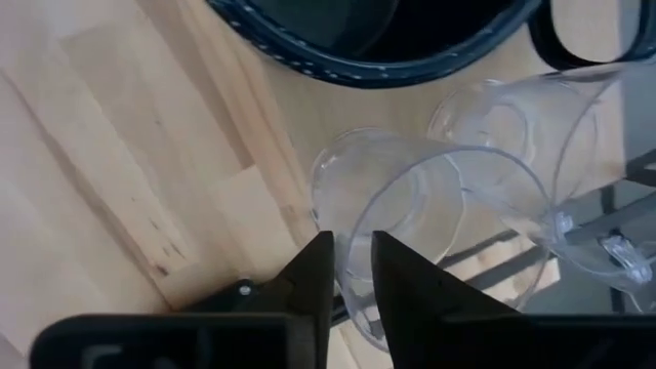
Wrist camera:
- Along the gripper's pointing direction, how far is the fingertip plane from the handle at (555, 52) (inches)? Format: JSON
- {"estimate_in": 10.6}
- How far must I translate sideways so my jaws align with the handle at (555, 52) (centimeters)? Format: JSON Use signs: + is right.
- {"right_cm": 22.2}
